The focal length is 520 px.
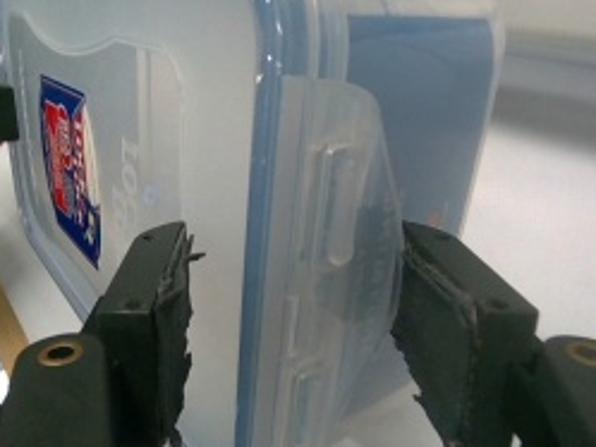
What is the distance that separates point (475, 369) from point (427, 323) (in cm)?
1.4

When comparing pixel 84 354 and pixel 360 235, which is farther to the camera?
pixel 360 235

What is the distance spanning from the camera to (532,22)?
238 mm

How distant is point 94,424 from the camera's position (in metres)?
0.05

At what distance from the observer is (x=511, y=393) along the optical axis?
0.243 ft

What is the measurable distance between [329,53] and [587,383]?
54 mm

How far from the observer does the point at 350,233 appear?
9.1 cm

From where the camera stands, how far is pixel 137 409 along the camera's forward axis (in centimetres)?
7.0

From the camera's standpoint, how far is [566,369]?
0.07 meters

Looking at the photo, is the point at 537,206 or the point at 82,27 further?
the point at 537,206

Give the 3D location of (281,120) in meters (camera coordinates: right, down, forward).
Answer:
(-0.003, -0.015, 0.077)

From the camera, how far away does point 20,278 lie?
32.4 centimetres

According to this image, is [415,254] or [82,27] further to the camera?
[82,27]

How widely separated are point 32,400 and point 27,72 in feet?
0.66

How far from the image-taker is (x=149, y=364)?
6.9 cm

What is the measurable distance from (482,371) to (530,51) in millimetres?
211

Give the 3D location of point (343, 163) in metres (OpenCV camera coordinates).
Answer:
(0.007, -0.010, 0.085)
